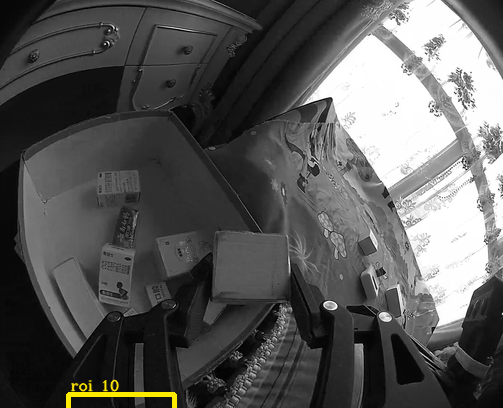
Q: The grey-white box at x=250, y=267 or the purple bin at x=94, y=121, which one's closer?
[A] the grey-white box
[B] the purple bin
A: A
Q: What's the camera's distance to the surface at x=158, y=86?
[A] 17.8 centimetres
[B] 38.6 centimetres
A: B
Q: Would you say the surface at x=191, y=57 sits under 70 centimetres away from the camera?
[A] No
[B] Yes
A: B
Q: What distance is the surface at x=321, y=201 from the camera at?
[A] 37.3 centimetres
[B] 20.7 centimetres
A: A
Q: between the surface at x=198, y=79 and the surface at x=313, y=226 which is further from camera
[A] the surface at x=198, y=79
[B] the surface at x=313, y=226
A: A
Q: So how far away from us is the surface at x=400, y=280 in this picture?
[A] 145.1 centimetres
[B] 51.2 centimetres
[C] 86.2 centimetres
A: B
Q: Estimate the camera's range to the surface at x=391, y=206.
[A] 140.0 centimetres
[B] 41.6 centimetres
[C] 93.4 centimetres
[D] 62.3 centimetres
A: D
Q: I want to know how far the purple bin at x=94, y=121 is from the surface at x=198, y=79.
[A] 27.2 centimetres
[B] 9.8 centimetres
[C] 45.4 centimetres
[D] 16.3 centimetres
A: C
